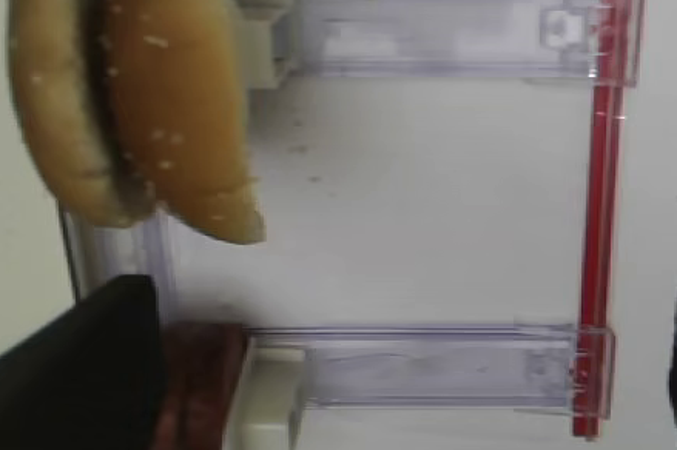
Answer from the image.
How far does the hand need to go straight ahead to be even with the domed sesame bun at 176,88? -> approximately 5.7 cm
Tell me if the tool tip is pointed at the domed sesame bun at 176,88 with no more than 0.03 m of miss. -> no
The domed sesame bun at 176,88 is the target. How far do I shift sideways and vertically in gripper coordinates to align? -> left 5.2 cm, up 2.2 cm
